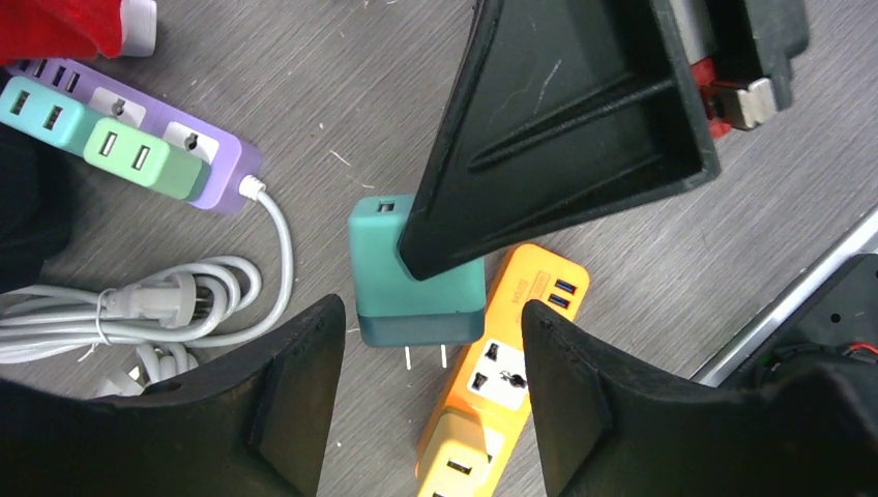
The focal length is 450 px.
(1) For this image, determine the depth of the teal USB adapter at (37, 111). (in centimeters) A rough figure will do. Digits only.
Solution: 22
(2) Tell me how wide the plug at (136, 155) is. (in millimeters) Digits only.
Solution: 25
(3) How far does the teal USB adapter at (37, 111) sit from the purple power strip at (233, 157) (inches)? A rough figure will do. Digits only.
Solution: 4
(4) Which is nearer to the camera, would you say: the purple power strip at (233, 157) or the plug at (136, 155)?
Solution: plug
